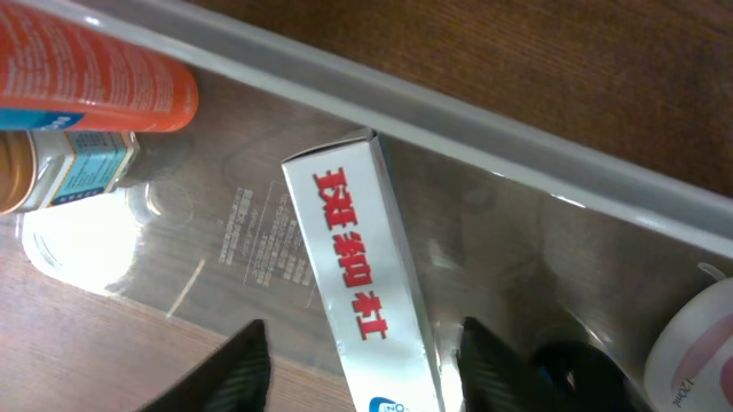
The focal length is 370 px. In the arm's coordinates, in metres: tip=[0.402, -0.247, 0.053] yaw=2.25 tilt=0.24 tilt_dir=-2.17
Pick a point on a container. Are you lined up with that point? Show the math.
Container: pixel (83, 81)
Spot straight below the gripper: (365, 330)
Gap right in the image ≈ -0.064 m
Gap up in the image ≈ 0.063 m
Image right, in the arm's axes = (cos(yaw), sin(yaw)) = (cos(2.25), sin(2.25)) = (-0.628, 0.778)
Image up, in the arm's axes = (-sin(yaw), cos(yaw)) = (-0.778, -0.628)
Move = gap right * image right + gap up * image up = -0.064 * (-0.628, 0.778) + 0.063 * (-0.778, -0.628) = (-0.009, -0.089) m
Target = tip + move = (0.402, -0.247) + (-0.009, -0.089) = (0.393, -0.336) m
Distance to move = sqrt((-0.009)^2 + (-0.089)^2) = 0.089 m
Lined up (within 0.02 m)? 0.089 >= 0.02, so no
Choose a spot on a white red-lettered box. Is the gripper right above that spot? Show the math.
White red-lettered box: pixel (337, 176)
Spot straight below the gripper: (365, 330)
Gap right in the image ≈ -0.007 m
Gap up in the image ≈ 0.041 m
Image right, in the arm's axes = (cos(yaw), sin(yaw)) = (cos(2.25), sin(2.25)) = (-0.628, 0.778)
Image up, in the arm's axes = (-sin(yaw), cos(yaw)) = (-0.778, -0.628)
Move = gap right * image right + gap up * image up = -0.007 * (-0.628, 0.778) + 0.041 * (-0.778, -0.628) = (-0.028, -0.031) m
Target = tip + move = (0.402, -0.247) + (-0.028, -0.031) = (0.374, -0.278) m
Distance to move = sqrt((-0.028)^2 + (-0.031)^2) = 0.042 m
Lined up (within 0.02 m)? 0.042 >= 0.02, so no
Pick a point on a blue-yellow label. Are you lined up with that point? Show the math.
Blue-yellow label: pixel (100, 149)
Spot straight below the gripper: (365, 330)
Gap right in the image ≈ -0.089 m
Gap up in the image ≈ 0.045 m
Image right, in the arm's axes = (cos(yaw), sin(yaw)) = (cos(2.25), sin(2.25)) = (-0.628, 0.778)
Image up, in the arm's axes = (-sin(yaw), cos(yaw)) = (-0.778, -0.628)
Move = gap right * image right + gap up * image up = -0.089 * (-0.628, 0.778) + 0.045 * (-0.778, -0.628) = (0.021, -0.098) m
Target = tip + move = (0.402, -0.247) + (0.021, -0.098) = (0.423, -0.345) m
Distance to move = sqrt(0.021^2 + (-0.098)^2) = 0.100 m
Lined up (within 0.02 m)? 0.100 >= 0.02, so no
